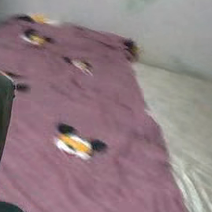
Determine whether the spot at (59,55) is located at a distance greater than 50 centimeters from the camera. yes
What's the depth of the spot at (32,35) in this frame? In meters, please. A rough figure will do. 1.23 meters
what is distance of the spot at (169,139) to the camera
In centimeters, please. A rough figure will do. 95 centimeters
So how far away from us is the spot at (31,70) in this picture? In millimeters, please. 1015 millimeters
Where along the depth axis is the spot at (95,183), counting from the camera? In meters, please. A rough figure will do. 0.67 meters
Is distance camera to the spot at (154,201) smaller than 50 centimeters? no
